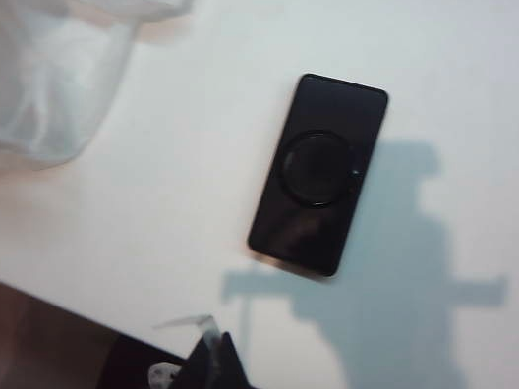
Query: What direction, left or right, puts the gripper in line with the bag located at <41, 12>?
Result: To reach the bag located at <41, 12>, the hand has to go left.
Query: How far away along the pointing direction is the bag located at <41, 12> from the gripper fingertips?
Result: Counting only the direction the gripper points, the bag located at <41, 12> is ahead of the jaw tips by 14.1 inches.
